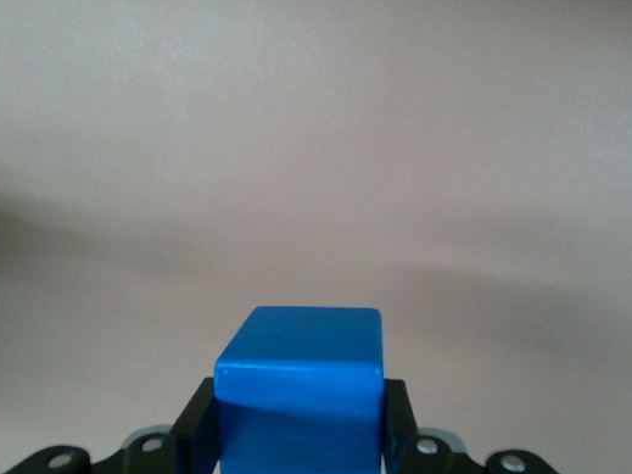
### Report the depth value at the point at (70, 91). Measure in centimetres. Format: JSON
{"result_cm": 44.3}

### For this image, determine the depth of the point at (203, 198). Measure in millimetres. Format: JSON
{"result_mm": 450}

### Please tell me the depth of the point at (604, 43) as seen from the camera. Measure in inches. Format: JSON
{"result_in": 14.8}

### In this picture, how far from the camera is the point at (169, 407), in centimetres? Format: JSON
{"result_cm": 51.2}

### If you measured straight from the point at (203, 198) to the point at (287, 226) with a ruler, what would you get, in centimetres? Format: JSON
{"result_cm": 8.4}

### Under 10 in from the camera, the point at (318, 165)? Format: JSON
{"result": false}

